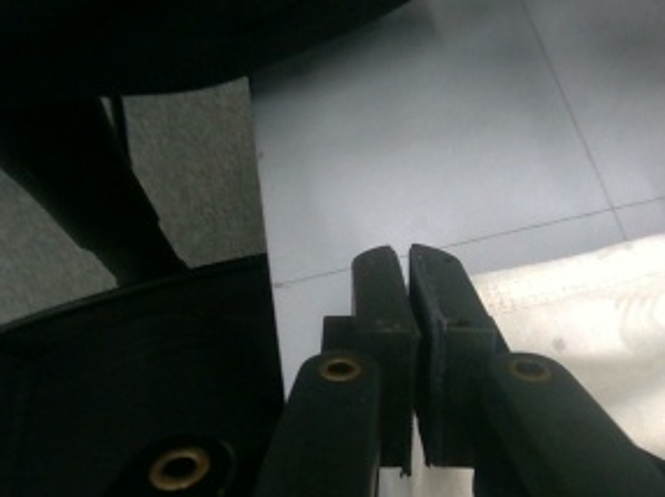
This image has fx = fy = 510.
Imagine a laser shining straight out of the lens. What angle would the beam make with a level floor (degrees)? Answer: 64
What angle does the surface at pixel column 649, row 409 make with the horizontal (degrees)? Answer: 4
